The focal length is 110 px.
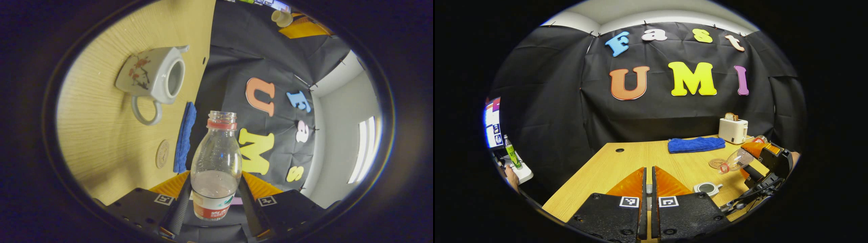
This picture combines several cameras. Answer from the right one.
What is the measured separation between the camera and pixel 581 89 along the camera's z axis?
71.9cm

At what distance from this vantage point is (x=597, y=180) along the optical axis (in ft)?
1.009

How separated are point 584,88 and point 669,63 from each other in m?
0.708

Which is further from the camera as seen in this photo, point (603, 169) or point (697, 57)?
point (697, 57)

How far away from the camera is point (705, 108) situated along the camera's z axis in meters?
0.710

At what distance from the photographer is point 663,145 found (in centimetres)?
66.8

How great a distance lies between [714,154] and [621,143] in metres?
0.605

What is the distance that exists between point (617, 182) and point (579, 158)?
557mm

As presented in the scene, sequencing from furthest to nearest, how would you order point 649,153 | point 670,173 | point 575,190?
point 649,153
point 670,173
point 575,190

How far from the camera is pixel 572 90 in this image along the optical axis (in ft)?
2.091

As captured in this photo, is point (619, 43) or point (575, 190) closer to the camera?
point (575, 190)

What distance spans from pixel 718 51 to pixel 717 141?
34.11 inches

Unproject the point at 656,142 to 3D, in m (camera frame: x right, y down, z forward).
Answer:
(0.042, 0.153, 0.729)

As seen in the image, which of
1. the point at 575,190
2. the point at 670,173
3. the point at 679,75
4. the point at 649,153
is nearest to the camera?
the point at 575,190

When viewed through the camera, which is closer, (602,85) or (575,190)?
(575,190)

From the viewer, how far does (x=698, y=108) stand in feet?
2.353

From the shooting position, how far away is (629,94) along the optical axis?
0.750 meters

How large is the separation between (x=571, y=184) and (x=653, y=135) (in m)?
0.635

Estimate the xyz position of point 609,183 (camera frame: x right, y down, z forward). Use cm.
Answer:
(-13.9, 23.7, 29.7)

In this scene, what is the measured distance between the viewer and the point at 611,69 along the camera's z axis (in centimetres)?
74.3

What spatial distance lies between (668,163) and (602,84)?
0.779m

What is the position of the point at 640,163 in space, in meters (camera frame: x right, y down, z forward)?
(-0.045, 0.208, 0.460)

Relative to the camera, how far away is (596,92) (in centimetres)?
73.8
